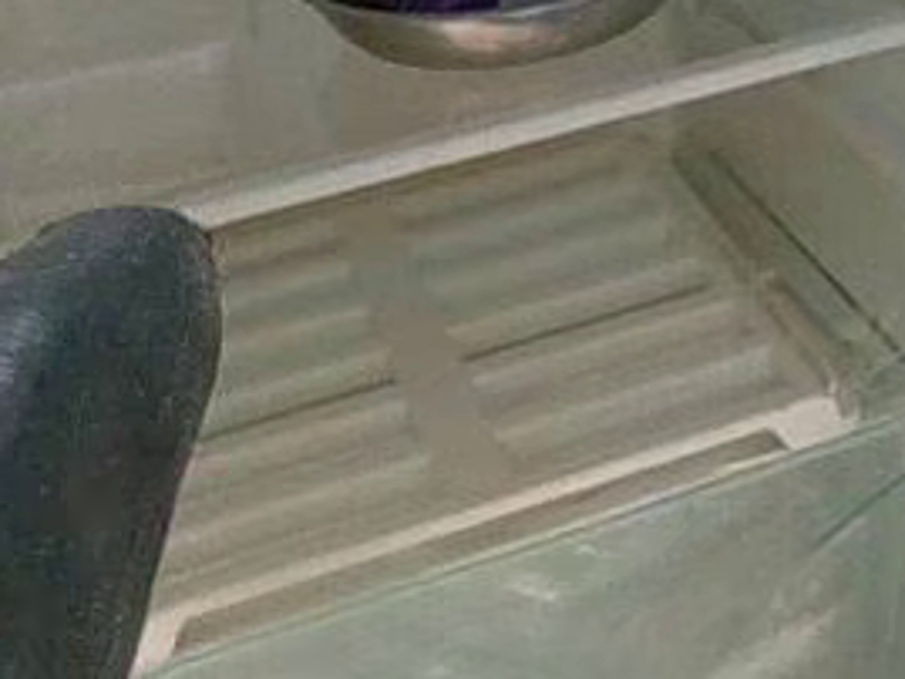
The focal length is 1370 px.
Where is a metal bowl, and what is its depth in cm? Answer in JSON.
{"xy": [509, 38], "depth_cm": 46.8}
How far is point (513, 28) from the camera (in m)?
0.465
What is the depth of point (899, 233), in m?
0.563
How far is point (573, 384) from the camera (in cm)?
56.7
